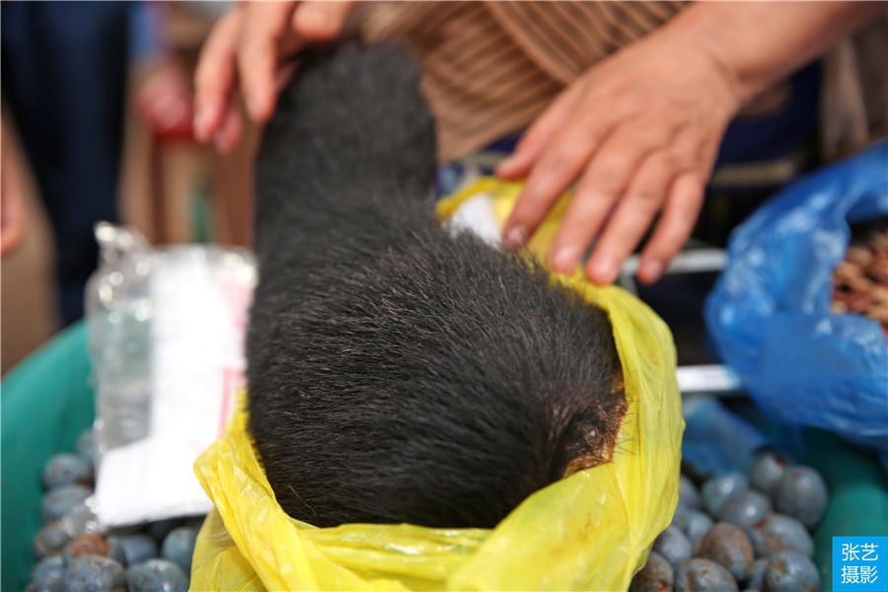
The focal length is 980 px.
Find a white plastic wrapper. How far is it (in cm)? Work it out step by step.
Position in the image: (161, 369)
Endpoints: (143, 520), (176, 248)
Size in pixels = sqrt((176 - 143)^2 + (520 - 248)^2) = 274 px
True size: about 18.3 cm
Distance from the camera = focal length * true size / size in pixels = 980 * 18.3 / 274 = 65.5 cm
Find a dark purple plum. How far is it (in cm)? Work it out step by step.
Position in the image: (780, 536)
Endpoints: (747, 532), (813, 540)
Size in pixels = sqrt((813 - 747)^2 + (540 - 532)^2) = 66 px
True size: about 3.6 cm
Distance from the camera = focal length * true size / size in pixels = 980 * 3.6 / 66 = 53.5 cm
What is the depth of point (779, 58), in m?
0.622
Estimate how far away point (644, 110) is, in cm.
59.7
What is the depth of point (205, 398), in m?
0.612
